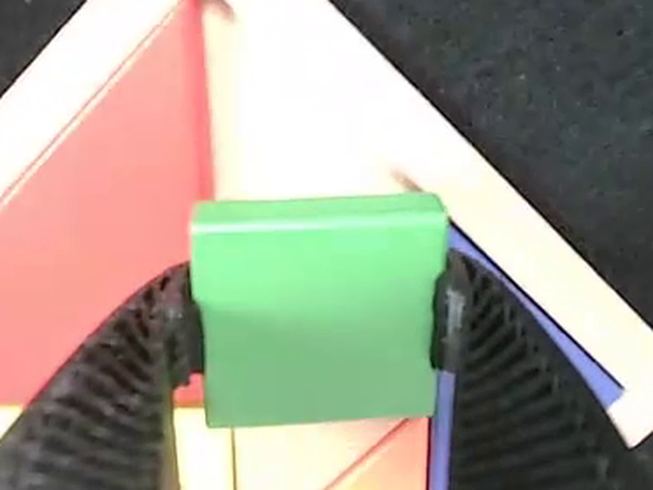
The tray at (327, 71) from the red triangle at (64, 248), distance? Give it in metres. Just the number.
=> 0.055
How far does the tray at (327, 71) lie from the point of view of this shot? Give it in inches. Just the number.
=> 5.2
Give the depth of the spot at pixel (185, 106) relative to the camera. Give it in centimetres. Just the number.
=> 13.2
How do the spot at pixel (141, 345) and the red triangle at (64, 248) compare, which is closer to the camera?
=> spot at pixel (141, 345)
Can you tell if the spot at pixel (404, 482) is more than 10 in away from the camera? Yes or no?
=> no
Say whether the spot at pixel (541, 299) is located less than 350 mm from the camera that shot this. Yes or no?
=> yes
